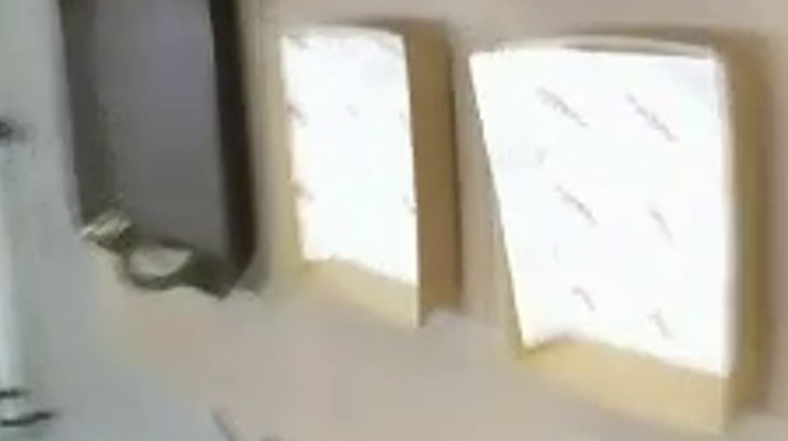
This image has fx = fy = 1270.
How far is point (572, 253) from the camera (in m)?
0.538
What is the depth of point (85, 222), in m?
1.020
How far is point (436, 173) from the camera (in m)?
0.612
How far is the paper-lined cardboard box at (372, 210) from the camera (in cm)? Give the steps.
Actual size ≈ 15.1 cm
Endpoints: (365, 27), (377, 314)
Size in the image = √((377 − 365)² + (314 − 27)²) = 287 px
Distance from the camera = focal length × actual size / size in the image = 1270 × 15.1 / 287 = 66.8 cm
